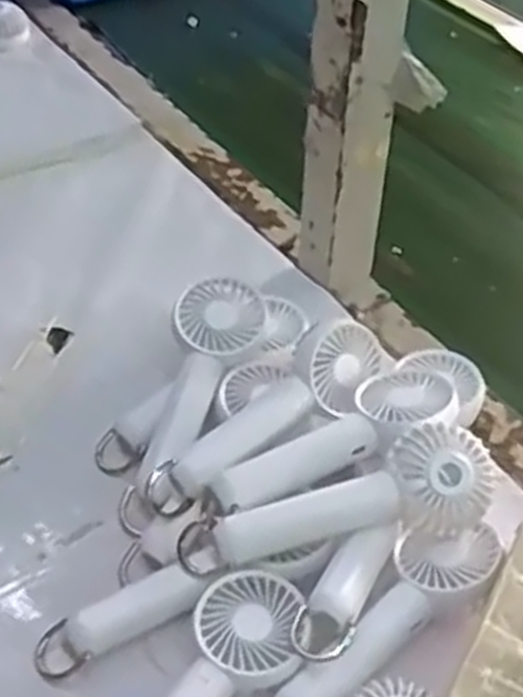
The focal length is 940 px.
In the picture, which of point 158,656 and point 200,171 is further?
point 200,171

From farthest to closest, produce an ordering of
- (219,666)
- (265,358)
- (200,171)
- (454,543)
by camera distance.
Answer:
(200,171)
(265,358)
(454,543)
(219,666)

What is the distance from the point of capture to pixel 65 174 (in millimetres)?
807

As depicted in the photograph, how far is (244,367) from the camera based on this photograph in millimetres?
575

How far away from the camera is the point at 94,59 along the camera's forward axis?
3.198 ft

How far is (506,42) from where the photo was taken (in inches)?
40.36

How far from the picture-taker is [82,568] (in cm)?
50.4

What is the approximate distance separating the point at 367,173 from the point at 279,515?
263 mm

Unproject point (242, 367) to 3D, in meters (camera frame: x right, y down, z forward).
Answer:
(-0.012, 0.012, 0.574)

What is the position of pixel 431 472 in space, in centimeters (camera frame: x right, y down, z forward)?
(8.6, 6.2, 46.9)

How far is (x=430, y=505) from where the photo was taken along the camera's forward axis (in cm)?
47.1

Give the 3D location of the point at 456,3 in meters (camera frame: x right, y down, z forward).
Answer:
(0.217, -0.382, 1.071)

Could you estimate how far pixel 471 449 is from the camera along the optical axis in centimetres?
48.8

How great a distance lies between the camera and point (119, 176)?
801 mm

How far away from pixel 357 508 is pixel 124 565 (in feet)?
0.421

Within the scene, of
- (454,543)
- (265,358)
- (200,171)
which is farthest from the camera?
(200,171)

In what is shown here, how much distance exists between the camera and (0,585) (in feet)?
1.628

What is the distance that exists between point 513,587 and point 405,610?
56 mm

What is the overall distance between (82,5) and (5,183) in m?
0.350

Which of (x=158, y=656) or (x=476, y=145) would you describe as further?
(x=476, y=145)

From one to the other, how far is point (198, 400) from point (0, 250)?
25.8cm

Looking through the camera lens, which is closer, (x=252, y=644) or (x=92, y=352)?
(x=252, y=644)

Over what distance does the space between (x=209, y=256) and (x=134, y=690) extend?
0.359 meters
